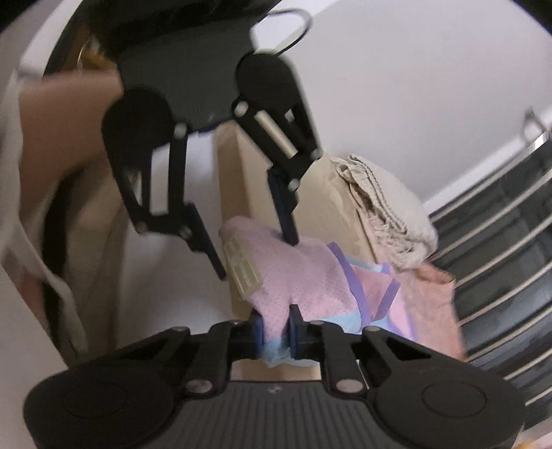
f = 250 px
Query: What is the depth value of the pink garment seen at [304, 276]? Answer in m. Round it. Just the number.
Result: 0.16
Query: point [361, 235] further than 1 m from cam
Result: nope
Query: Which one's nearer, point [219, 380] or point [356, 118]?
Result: point [219, 380]
